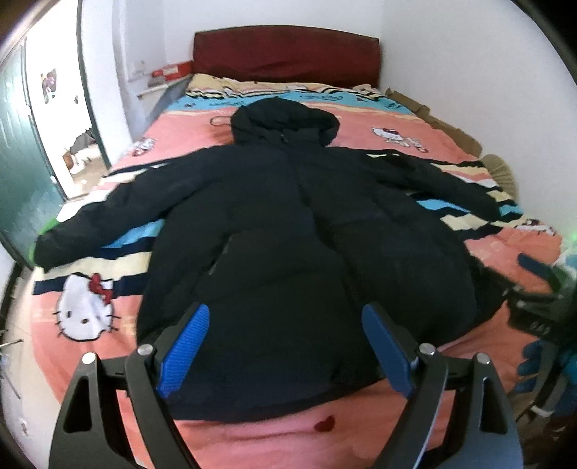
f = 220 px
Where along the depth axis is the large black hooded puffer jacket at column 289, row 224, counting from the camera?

Its depth is about 0.331 m.

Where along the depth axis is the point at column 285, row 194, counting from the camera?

Its depth is about 0.420 m.

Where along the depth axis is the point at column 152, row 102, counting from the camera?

Its depth is about 1.056 m.

